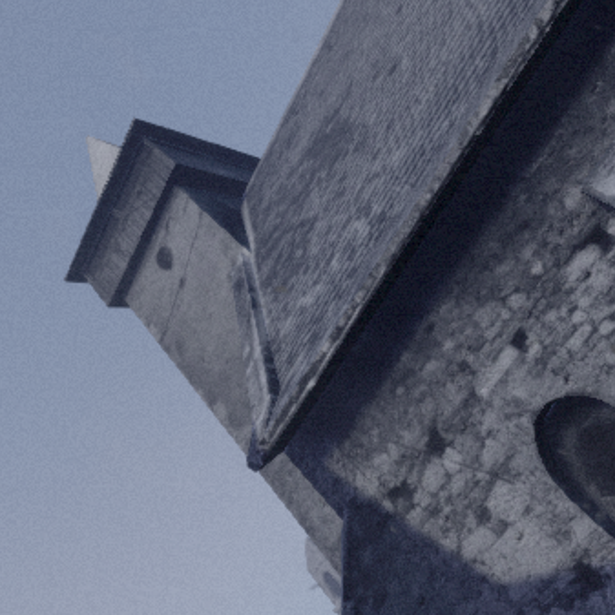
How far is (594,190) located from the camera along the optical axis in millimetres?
5267

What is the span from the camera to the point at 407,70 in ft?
25.2

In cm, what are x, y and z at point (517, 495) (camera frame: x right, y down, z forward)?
(181, 165, 584)

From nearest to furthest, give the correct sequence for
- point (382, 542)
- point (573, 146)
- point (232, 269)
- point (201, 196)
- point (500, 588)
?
point (573, 146) < point (500, 588) < point (382, 542) < point (232, 269) < point (201, 196)

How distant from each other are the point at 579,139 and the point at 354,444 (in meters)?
3.73

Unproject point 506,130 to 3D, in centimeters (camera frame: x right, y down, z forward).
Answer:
(183, -171, 583)

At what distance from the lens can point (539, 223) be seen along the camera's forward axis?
5.69 m

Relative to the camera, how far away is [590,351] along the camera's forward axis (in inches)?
216

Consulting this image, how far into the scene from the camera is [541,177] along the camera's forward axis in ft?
18.6

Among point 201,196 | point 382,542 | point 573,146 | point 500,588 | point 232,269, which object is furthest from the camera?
point 201,196

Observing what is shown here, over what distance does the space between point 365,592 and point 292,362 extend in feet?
8.64

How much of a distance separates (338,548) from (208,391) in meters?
3.65

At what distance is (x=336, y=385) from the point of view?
692 cm

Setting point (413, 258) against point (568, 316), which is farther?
point (413, 258)

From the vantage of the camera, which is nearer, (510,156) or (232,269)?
(510,156)

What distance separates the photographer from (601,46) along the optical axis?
17.7ft

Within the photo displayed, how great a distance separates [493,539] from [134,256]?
31.0 ft

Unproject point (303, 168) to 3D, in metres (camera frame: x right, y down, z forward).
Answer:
(-0.11, -2.42, 10.04)

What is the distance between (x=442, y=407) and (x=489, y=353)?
73 cm

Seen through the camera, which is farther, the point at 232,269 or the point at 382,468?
the point at 232,269

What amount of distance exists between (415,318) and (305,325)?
5.56 feet

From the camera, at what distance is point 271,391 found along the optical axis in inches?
294

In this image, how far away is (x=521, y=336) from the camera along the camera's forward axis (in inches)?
228
